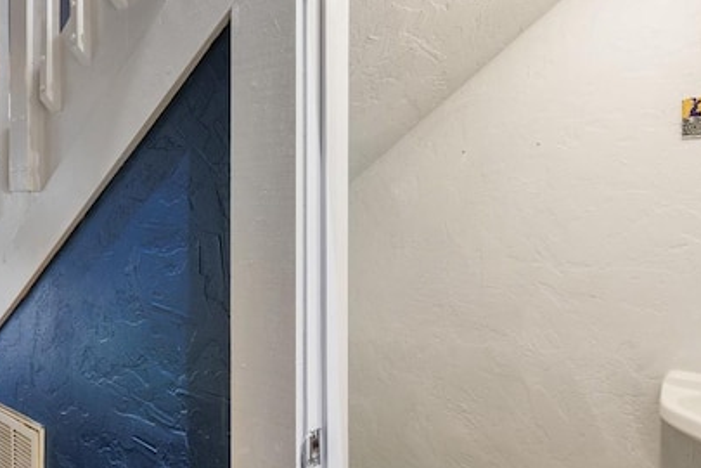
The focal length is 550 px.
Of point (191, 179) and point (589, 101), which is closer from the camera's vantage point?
point (191, 179)

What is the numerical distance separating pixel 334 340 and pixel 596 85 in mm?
1251

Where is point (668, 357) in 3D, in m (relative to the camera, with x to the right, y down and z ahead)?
(0.83, 0.32, 1.59)

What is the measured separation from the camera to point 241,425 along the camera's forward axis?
0.78 m

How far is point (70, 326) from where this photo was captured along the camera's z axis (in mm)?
1082

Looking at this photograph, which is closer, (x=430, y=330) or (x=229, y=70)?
(x=229, y=70)

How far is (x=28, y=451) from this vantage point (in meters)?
1.19

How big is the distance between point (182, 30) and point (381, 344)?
1.41 metres

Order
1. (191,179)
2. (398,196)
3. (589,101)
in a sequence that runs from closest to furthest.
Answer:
(191,179), (589,101), (398,196)

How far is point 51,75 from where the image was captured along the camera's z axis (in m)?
1.05

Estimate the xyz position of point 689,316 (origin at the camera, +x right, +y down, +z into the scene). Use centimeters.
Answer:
(87, 21, 156)

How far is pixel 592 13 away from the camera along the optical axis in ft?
5.33

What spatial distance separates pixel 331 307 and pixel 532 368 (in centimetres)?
119

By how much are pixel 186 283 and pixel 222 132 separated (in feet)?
0.83

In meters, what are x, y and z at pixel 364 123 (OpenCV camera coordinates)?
(0.04, -0.35, 1.76)

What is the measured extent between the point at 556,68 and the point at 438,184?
480 mm

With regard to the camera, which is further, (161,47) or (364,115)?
(364,115)

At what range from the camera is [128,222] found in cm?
96

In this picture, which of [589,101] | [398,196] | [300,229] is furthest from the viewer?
[398,196]

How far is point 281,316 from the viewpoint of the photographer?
731mm

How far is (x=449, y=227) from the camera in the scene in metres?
1.86

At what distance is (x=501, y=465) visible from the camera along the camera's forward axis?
181 cm

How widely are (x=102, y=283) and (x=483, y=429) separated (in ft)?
4.32
